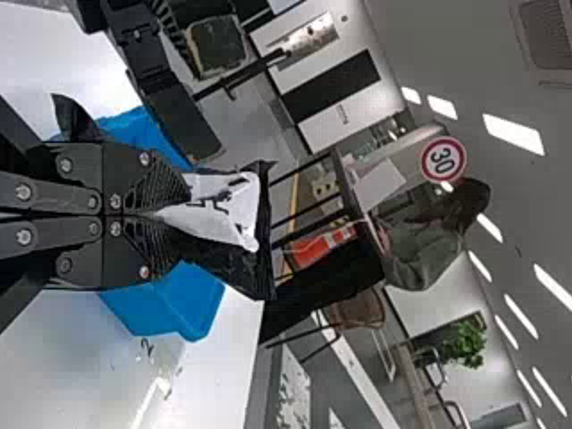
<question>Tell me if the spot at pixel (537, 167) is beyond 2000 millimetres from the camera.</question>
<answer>Yes</answer>
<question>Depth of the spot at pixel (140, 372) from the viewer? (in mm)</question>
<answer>Around 413 millimetres</answer>
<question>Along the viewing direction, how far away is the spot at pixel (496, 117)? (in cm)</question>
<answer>Around 406 centimetres</answer>
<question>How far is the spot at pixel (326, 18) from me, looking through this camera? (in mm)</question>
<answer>Around 6252 millimetres</answer>
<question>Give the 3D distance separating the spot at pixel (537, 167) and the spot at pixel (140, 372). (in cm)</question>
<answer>Around 433 centimetres</answer>
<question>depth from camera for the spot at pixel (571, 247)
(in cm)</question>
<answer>Around 377 centimetres</answer>
